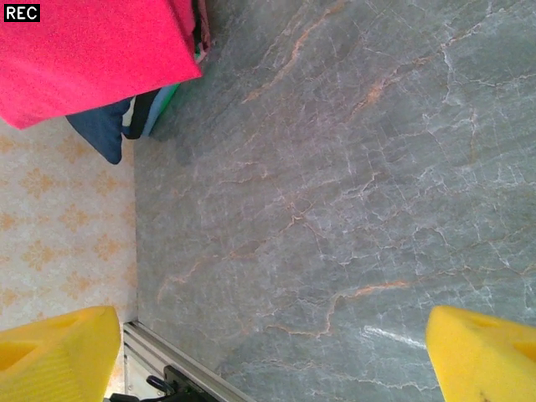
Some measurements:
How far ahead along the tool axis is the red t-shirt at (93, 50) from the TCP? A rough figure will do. I'd say 24 cm.
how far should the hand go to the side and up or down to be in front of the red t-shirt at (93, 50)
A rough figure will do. 15 cm left and 6 cm up to line up with the red t-shirt at (93, 50).
